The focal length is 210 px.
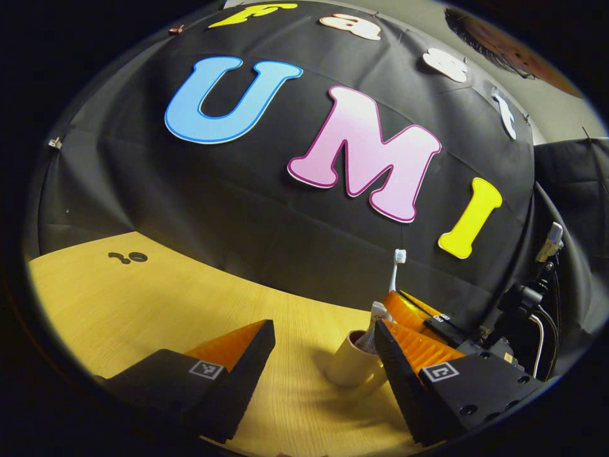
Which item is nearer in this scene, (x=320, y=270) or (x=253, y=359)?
(x=253, y=359)

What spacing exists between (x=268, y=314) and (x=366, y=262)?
11.75 inches

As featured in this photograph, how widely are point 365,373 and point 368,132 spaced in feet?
1.838

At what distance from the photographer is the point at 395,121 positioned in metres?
0.427

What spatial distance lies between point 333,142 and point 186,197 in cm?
39.0

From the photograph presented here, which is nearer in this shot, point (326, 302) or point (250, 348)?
point (250, 348)

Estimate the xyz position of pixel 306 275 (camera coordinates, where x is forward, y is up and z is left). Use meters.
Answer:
(0.537, -0.145, -0.004)

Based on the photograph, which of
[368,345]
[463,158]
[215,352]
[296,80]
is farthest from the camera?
[463,158]

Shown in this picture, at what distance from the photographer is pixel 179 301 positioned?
1.057 feet

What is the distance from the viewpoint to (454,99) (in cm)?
39.3

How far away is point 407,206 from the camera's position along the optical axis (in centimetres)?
48.2

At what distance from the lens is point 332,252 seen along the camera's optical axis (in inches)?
20.17

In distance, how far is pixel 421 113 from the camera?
0.419 meters

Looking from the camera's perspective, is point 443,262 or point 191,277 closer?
point 191,277

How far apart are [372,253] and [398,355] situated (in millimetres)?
451

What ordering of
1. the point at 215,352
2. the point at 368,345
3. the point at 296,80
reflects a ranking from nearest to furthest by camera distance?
the point at 215,352 < the point at 368,345 < the point at 296,80

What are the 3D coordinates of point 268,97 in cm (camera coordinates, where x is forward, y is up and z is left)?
(38.5, 35.2, 9.8)

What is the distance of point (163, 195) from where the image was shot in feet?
1.452

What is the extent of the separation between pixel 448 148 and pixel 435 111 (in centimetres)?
13.7

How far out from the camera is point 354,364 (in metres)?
0.228

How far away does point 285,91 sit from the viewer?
387mm

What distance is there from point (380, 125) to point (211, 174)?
435 millimetres

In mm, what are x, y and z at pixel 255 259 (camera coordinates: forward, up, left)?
(519, -91, 131)
